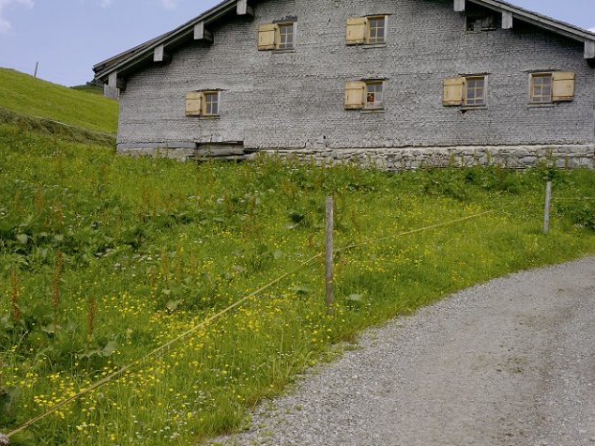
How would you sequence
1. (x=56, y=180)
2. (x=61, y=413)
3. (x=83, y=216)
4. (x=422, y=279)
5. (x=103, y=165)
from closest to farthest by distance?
(x=61, y=413)
(x=422, y=279)
(x=83, y=216)
(x=56, y=180)
(x=103, y=165)

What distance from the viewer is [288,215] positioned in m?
14.5

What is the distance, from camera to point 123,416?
5.94 meters

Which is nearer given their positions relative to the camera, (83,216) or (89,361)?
(89,361)

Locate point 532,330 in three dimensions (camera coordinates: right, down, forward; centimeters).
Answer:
(351, 160, 912)

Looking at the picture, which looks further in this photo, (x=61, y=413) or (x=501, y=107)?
(x=501, y=107)

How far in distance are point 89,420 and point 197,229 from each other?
7896 mm

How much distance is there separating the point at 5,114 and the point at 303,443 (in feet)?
112

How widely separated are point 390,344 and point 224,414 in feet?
10.1

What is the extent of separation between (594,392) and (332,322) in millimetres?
3482

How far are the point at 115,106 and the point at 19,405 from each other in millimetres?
51243

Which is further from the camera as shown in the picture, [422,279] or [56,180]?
[56,180]

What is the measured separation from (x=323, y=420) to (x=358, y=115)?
19.5m

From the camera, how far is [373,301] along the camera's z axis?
32.4ft

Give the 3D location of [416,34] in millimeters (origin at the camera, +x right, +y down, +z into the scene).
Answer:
(4576, -7253, 23865)

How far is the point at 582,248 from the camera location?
15101 mm

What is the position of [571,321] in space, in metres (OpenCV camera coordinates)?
(4.29, 1.55, 9.53)

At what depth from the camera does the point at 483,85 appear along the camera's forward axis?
2283 centimetres

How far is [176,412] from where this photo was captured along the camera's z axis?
20.2 ft

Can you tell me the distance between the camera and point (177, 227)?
541 inches

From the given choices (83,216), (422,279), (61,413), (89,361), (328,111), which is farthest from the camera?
(328,111)

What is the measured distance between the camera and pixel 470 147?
75.2 ft

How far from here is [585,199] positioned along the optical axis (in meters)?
17.9
